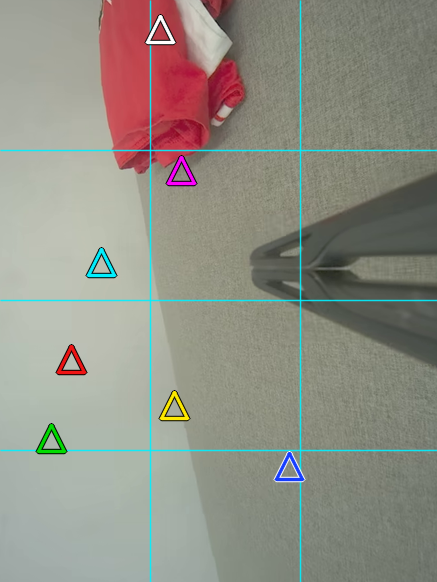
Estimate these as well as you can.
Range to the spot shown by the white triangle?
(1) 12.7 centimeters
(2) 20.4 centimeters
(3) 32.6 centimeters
(2)
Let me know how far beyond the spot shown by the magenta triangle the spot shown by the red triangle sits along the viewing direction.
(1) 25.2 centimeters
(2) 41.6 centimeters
(1)
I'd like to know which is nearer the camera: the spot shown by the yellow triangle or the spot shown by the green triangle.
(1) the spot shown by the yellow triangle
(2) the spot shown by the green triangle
(2)
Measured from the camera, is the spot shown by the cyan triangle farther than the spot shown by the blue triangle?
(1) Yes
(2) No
(1)
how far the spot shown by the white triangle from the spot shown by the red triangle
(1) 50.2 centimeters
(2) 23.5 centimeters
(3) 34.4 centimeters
(1)
